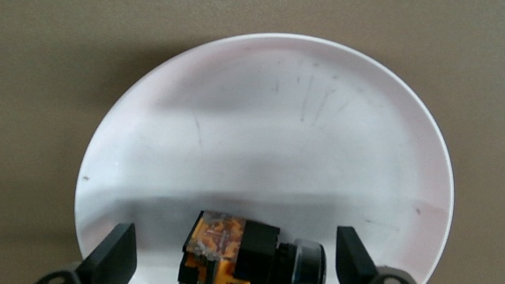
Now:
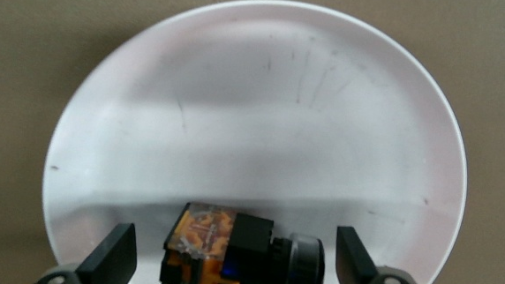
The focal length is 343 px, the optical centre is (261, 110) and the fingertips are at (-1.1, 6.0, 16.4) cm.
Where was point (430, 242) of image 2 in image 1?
[422, 249]
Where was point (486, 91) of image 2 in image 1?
[471, 112]
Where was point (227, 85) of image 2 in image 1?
[239, 105]
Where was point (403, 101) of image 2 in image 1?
[396, 121]
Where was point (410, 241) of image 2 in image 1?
[404, 247]
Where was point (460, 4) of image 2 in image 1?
[446, 35]
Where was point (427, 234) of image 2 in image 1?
[419, 241]
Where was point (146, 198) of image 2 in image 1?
[166, 200]
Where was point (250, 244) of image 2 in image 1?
[259, 248]
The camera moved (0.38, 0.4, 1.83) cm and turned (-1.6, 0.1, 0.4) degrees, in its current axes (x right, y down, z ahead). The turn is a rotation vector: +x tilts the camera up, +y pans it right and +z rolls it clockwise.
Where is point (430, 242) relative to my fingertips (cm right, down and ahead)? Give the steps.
In image 1: (422, 249)
Lens distortion: small
With the camera's turn undone = (422, 249) rotated by (1.6, -0.1, -0.4) degrees = (420, 237)
Parallax in x = 420 - 430 = -10 px
Pixels from centre = 420 - 261 = 159 px
Depth = (focal length * move right - pixels from centre * move ahead) / parallax = (343 * 0.38 - 159 * 1.83) / (-10) = (130.34 - 290.97) / (-10) = -160.63 / (-10) = 16.1 cm
Right of the camera = (x - centre x) * depth / focal length = (430 - 261) * 16.1 / 343 = 7.9 cm
Down from the camera = (y - centre y) * depth / focal length = (242 - 110) * 16.1 / 343 = 6.2 cm
From the fingertips = (right, down, depth) - fingertips = (7.9, 6.2, 16.1) - (-1.1, 6.0, 16.4) = (9.0, 0.2, -0.3) cm
Between the fingers? no
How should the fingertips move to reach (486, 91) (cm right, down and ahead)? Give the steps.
In image 1: (471, 112)
Lens distortion: small
With the camera's turn undone = (471, 112) rotated by (1.6, -0.1, -0.4) degrees = (470, 101)
Parallax in x = 470 - 486 = -16 px
Pixels from centre = 470 - 261 = 209 px
Depth = (focal length * move right - pixels from centre * move ahead) / parallax = (343 * 0.38 - 209 * 1.83) / (-16) = (130.34 - 382.47) / (-16) = -252.13 / (-16) = 15.8 cm
Right of the camera = (x - centre x) * depth / focal length = (486 - 261) * 15.8 / 343 = 10.4 cm
Down from the camera = (y - centre y) * depth / focal length = (91 - 110) * 15.8 / 343 = -0.9 cm
From the fingertips = (right, down, depth) - fingertips = (10.4, -0.9, 15.8) - (-1.1, 6.0, 16.4) = (11.5, -6.9, -0.6) cm
Between the fingers? no
